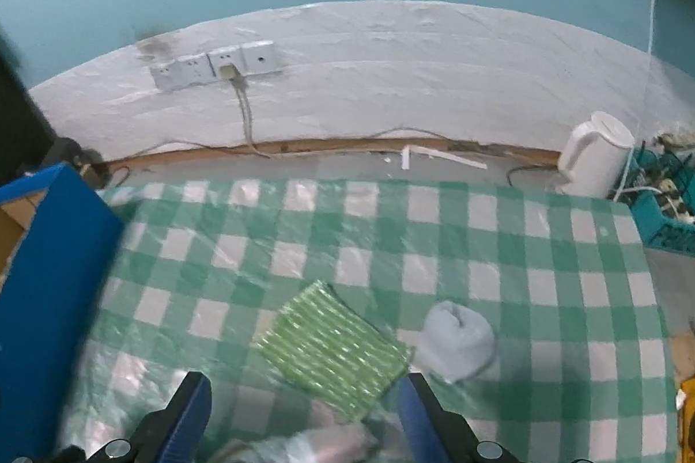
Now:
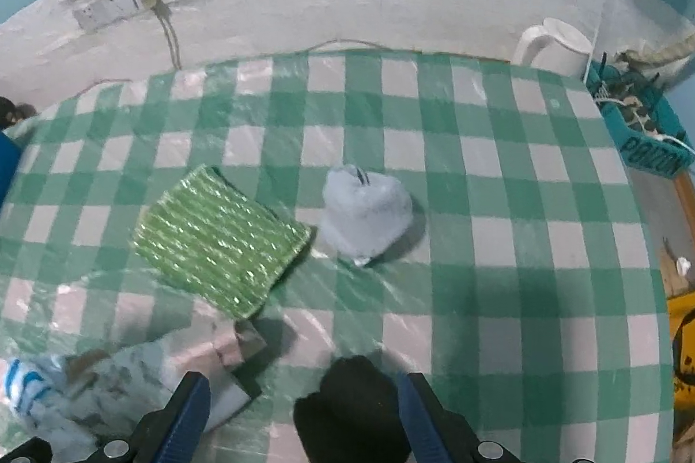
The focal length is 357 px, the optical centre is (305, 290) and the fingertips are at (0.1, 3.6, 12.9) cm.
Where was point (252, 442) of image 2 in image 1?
out of view
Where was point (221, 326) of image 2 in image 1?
[351, 431]
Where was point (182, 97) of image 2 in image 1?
[295, 208]
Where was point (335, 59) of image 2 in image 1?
[430, 190]
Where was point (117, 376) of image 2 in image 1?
out of view
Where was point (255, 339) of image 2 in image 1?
[373, 440]
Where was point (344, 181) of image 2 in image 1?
[447, 322]
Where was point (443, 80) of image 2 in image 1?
[517, 214]
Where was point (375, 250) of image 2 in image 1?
[464, 374]
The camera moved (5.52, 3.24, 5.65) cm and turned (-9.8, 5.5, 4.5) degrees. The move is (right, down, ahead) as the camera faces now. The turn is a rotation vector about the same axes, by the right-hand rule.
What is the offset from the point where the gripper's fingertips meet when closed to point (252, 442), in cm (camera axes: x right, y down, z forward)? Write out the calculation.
Match in image 1: out of view, so can't triangulate
Depth by eye ≈ 18.5 cm
Right of the camera ≈ -3.0 cm
Down from the camera ≈ 8.5 cm
From the fingertips = (right, down, depth) - fingertips = (-3.0, 8.5, 18.5) - (0.1, 3.6, 12.9) = (-3.1, 4.9, 5.6) cm
Would closing now pinch that exact spot? no
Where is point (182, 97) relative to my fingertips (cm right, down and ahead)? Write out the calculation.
Match in image 1: (295, 208)
Lens distortion: too large to triangulate
Depth by eye ≈ 25.9 cm
Right of the camera ≈ -10.5 cm
Down from the camera ≈ -16.5 cm
From the fingertips = (right, down, depth) - fingertips = (-10.5, -16.5, 25.9) - (0.1, 3.6, 12.9) = (-10.6, -20.1, 13.0) cm
Would closing now pinch that exact spot? no
